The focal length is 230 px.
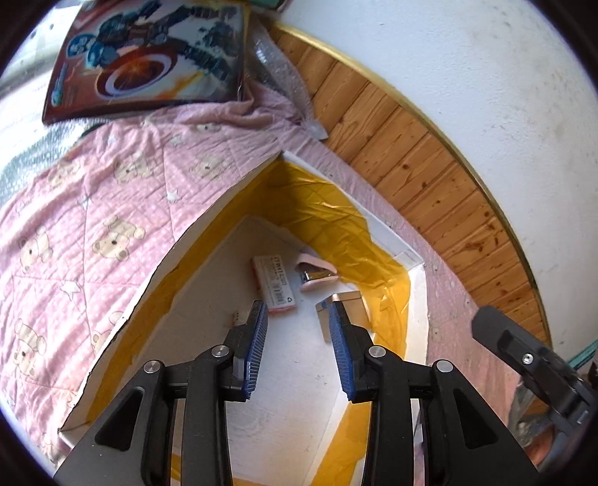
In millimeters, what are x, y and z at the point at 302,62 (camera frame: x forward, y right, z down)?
(447, 17, -472)

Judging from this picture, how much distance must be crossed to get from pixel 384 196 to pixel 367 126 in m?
0.188

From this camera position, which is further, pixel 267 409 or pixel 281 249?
pixel 281 249

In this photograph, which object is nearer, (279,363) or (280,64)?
(279,363)

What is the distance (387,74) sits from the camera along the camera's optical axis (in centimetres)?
38.4

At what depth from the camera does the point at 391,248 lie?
265mm

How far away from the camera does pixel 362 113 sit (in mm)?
469

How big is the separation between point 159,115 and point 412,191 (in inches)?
23.24

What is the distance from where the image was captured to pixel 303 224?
290 millimetres

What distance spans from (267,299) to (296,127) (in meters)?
0.429

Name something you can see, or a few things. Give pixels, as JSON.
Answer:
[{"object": "box", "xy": [249, 197]}]

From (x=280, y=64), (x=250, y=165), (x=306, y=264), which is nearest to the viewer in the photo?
(x=306, y=264)

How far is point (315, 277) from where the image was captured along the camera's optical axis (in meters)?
0.290

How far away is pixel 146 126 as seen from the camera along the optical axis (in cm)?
29.3

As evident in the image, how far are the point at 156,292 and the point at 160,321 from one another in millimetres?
77

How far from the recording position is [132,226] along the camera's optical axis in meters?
0.224

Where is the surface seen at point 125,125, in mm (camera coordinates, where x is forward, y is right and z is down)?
(269, -288, -208)

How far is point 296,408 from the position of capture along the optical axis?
210 mm
